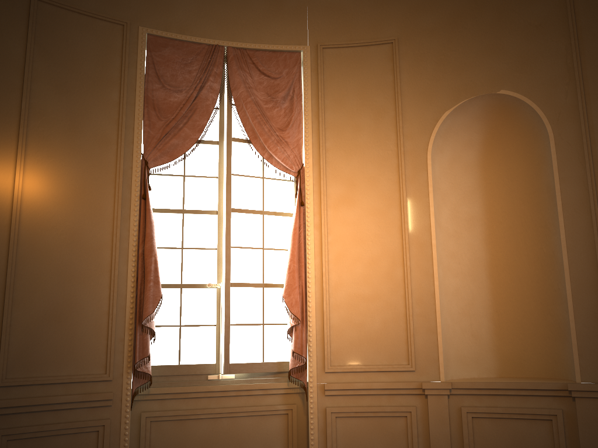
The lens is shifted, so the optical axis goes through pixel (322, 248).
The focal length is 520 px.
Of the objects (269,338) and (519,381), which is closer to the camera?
(519,381)

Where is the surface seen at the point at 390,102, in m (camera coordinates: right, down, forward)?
(0.58, -1.24, 4.40)

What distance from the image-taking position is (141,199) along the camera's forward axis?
13.2ft

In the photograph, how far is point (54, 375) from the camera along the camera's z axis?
11.5ft

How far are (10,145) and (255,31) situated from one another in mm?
2182

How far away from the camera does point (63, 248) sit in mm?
3669

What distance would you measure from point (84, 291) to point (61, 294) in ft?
0.48

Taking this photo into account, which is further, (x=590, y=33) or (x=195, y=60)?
(x=195, y=60)

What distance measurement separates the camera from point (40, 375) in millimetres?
3461

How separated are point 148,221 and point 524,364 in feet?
10.3

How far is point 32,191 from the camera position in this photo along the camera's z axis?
11.9 feet

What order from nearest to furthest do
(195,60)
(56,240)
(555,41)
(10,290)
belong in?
(10,290)
(56,240)
(555,41)
(195,60)

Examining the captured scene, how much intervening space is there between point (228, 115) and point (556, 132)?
8.60 feet

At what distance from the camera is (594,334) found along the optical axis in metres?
3.56

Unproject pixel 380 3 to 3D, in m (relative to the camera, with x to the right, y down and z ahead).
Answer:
(0.51, -2.16, 4.57)

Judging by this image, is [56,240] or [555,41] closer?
[56,240]

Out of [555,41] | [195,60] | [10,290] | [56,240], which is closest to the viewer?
[10,290]

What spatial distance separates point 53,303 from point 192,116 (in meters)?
1.78

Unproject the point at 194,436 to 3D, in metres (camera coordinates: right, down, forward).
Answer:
(-1.00, 1.46, 4.02)

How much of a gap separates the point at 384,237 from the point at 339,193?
53cm

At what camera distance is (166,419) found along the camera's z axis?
3.98 metres

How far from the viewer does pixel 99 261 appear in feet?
12.4

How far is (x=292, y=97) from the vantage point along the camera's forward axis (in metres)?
4.46
